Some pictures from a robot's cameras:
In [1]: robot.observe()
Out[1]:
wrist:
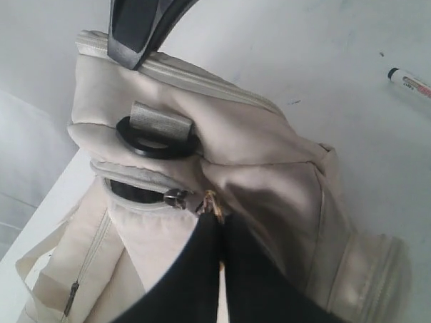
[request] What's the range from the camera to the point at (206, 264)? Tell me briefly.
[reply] 86 mm.
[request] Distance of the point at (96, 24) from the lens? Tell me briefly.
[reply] The depth is 647 mm.
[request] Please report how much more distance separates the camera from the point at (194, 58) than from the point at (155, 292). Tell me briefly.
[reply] My estimate is 497 mm.
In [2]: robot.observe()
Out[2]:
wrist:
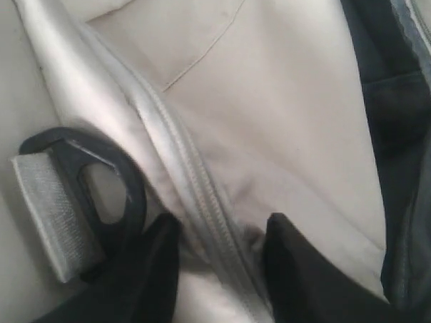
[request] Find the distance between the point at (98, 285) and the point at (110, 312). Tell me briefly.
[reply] Roughly 12 mm in a straight line.
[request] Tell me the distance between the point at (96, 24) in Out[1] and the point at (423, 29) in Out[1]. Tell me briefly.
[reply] Around 535 mm, point to point.
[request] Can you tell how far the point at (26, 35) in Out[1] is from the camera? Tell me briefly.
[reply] The point at (26, 35) in Out[1] sits about 577 mm away.
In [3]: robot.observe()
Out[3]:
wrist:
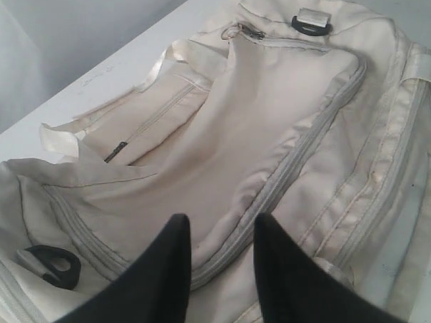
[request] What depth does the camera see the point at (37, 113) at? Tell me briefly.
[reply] The point at (37, 113) sits about 614 mm away.
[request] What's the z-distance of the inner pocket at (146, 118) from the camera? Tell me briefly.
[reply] 507 mm from the camera.
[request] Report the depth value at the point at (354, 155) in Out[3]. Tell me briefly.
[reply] It's roughly 276 mm from the lens.
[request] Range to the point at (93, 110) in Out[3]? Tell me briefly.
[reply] 580 mm.
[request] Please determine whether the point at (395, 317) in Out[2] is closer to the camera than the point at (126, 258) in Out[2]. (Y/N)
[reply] Y
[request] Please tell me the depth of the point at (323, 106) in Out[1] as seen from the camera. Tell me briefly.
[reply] That's 383 mm.
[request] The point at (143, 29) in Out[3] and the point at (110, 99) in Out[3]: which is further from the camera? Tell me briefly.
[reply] That would be the point at (143, 29) in Out[3].
